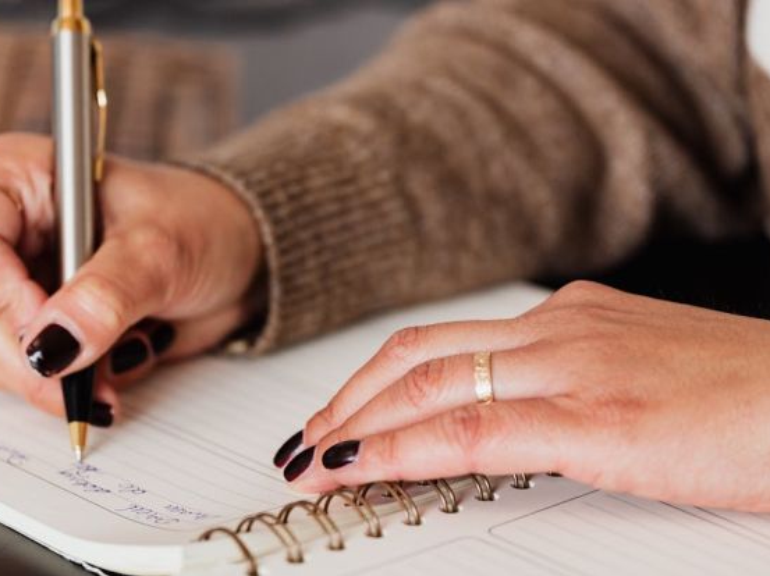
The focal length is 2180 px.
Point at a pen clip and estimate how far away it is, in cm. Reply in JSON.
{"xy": [100, 106], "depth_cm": 59.2}
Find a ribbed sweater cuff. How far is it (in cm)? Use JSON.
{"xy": [318, 221], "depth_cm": 66.1}
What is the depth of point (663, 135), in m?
0.747
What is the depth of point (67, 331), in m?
0.566
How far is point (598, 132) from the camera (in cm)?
74.3
